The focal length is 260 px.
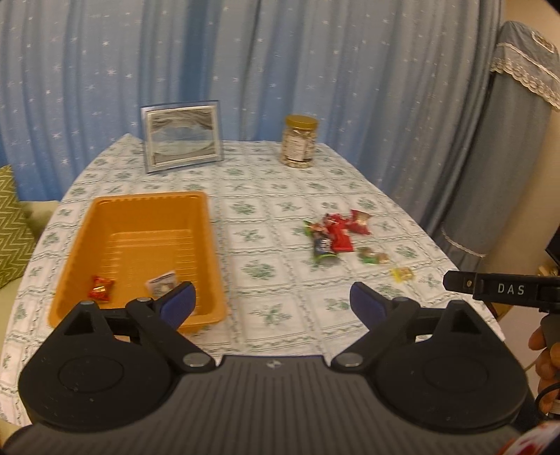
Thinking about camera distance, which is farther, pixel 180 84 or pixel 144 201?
pixel 180 84

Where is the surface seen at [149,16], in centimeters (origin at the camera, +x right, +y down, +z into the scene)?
(-41.1, -68.4, 59.2)

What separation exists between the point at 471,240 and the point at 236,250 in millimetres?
1383

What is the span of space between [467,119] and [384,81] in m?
0.587

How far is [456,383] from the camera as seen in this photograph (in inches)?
1.64

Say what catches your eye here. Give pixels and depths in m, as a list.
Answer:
- orange tray (105,210): 0.397 m
- pale packet (162,282): 0.328 m
- red sweet (102,288): 0.298 m

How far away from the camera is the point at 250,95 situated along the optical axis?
0.845 m

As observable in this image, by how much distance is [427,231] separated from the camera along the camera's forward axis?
56.32 inches

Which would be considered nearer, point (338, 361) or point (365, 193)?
point (338, 361)

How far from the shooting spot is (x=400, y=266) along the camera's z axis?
17.56 inches

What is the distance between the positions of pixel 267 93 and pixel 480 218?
48.60 inches

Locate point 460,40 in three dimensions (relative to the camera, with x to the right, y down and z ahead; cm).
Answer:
(95.8, -93.0, 82.3)

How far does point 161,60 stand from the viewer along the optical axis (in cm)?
70.1

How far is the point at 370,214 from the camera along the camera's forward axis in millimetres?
588

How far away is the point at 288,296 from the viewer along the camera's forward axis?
370 mm

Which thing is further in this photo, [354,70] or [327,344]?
[354,70]

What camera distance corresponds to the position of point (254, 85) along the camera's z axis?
0.825m

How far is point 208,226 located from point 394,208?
0.485 meters
